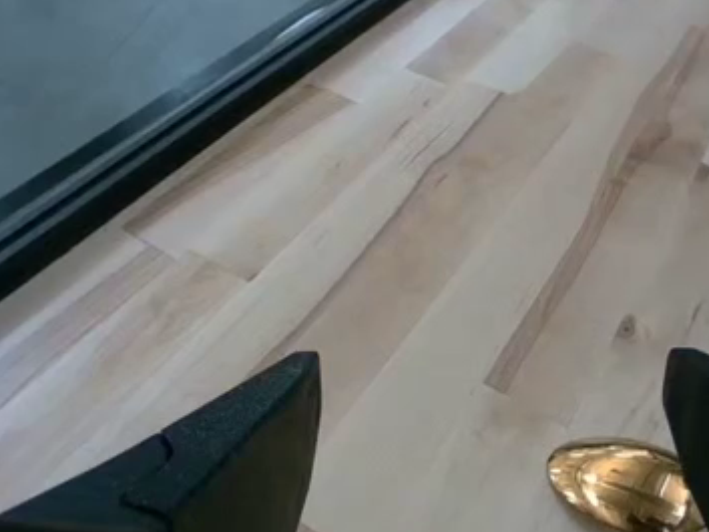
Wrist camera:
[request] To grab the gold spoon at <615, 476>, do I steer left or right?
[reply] Right
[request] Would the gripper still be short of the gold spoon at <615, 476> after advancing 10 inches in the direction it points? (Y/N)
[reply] N
